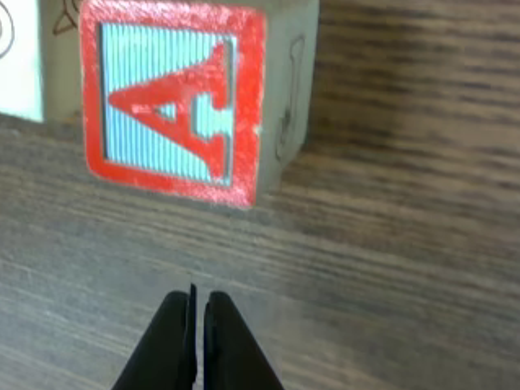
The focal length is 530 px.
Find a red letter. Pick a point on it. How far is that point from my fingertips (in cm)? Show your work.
Where the fingertips would meet: at (197, 316), depth: about 9.5 cm
Red letter: at (201, 77), depth: about 7.4 cm
Forward = object depth - fingertip depth = 7.4 - 9.5 = -2.1 cm
Right of the fingertips: about 0.1 cm
Down from the fingertips: about -4.1 cm
Distance = sqrt(forward^2 + right^2 + down^2) = sqrt((-2.1)^2 + 0.1^2 + (-4.1)^2) = 4.6 cm
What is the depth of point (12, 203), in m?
0.14
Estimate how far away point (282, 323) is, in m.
0.12
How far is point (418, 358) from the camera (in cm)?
10.6
